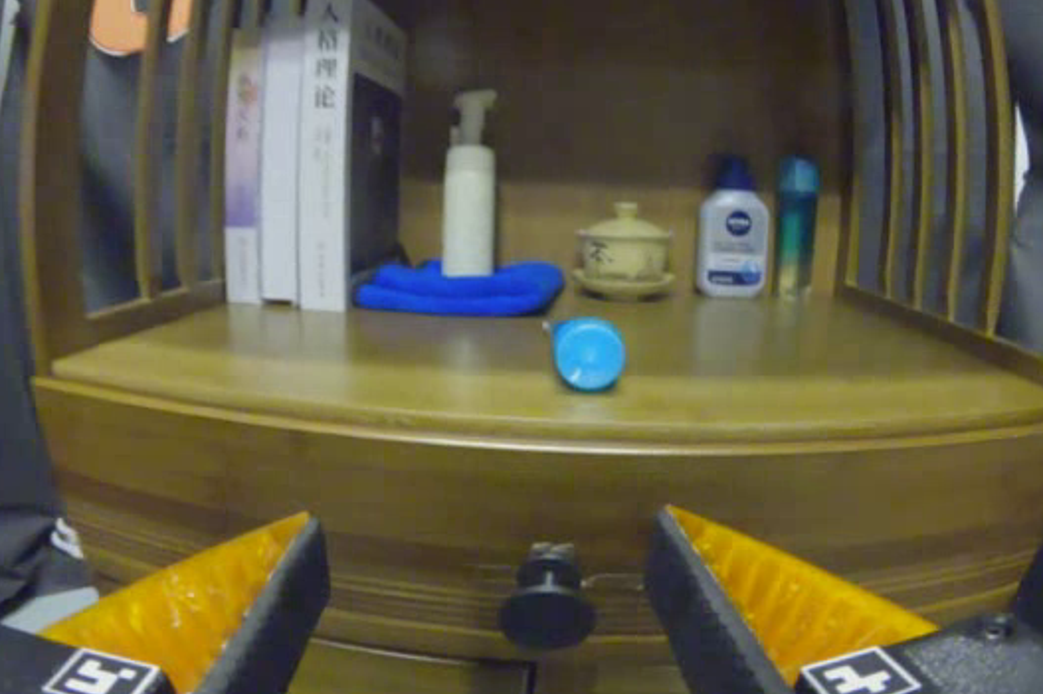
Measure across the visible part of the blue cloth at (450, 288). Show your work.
True size ~ 15.1 cm
Opposite edges: (359, 288), (561, 288)
Apparent size = 561 - 359 = 202 px
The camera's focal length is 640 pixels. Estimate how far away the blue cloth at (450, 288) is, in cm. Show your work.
Distance = focal length * true size / apparent size = 640 * 15.1 / 202 = 47.8 cm
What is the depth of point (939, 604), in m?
0.219
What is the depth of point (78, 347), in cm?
30.1
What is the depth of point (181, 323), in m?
0.385
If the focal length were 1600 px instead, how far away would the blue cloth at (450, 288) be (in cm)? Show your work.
Distance = focal length * true size / apparent size = 1600 * 15.1 / 202 = 119.6 cm
